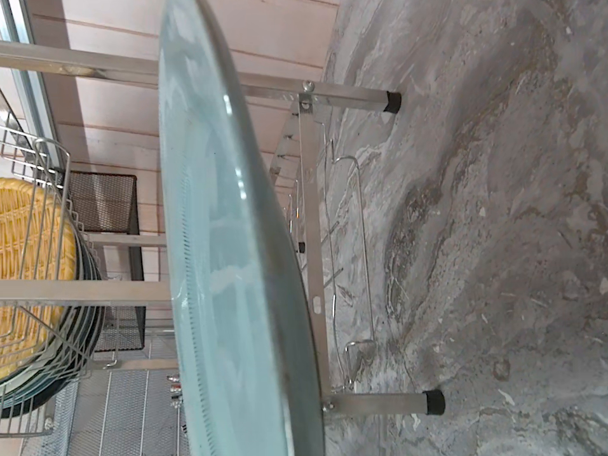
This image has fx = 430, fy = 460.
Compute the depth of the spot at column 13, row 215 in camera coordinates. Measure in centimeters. About 38.9 cm.
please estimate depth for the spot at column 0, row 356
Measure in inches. It's 13.2 in away.
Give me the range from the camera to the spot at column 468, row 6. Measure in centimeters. I'd estimate 28.6 cm.
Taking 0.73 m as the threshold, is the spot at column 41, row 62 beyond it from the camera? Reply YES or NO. NO
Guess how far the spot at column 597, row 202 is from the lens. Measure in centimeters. It's 18.6 cm away.
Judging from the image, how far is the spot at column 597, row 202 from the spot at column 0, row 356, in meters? ~0.414 m
